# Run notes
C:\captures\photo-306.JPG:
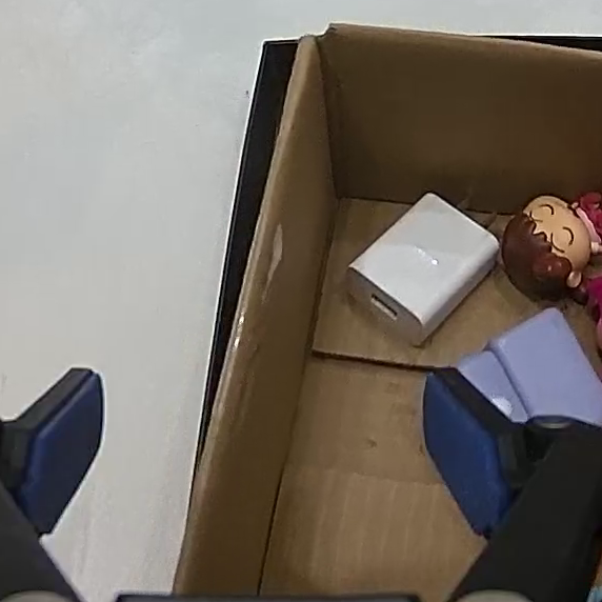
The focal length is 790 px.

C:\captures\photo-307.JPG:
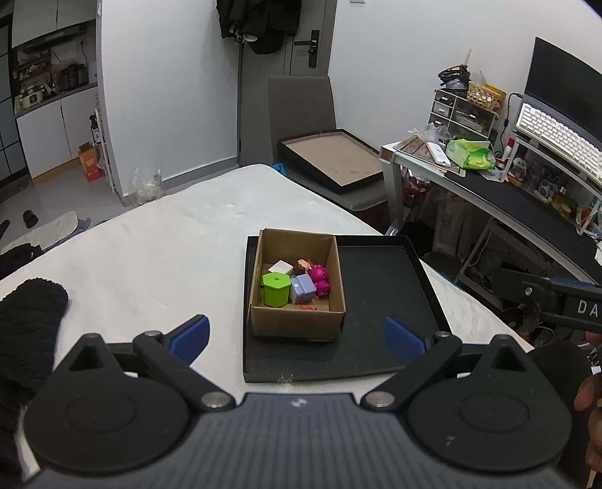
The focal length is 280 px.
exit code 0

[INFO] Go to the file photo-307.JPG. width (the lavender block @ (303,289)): 0.048 metres
